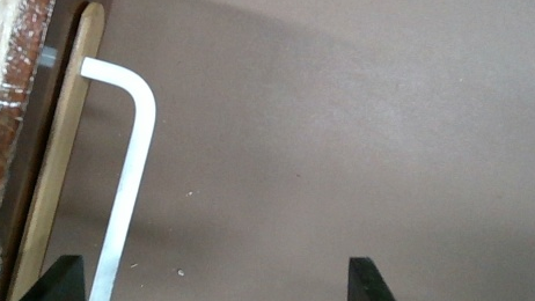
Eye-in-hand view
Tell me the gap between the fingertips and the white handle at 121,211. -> 0.102 m, roughly.
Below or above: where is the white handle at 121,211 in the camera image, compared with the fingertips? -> The white handle at 121,211 appears above the fingertips in the camera image.
